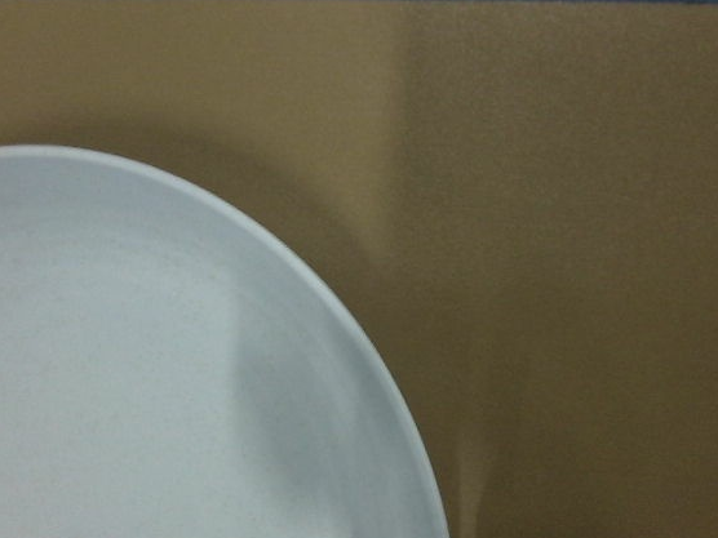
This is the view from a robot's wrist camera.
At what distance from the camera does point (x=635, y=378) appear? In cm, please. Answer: The depth is 15.8 centimeters.
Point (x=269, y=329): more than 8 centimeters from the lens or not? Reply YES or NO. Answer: YES
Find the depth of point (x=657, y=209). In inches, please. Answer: Maybe 6.2 inches.
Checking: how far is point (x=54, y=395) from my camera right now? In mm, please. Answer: Point (x=54, y=395) sits about 177 millimeters away.
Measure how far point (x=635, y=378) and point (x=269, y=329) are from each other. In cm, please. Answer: Best guess: 9.9 centimeters.
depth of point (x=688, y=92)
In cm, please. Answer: It's roughly 15.5 centimeters from the lens.
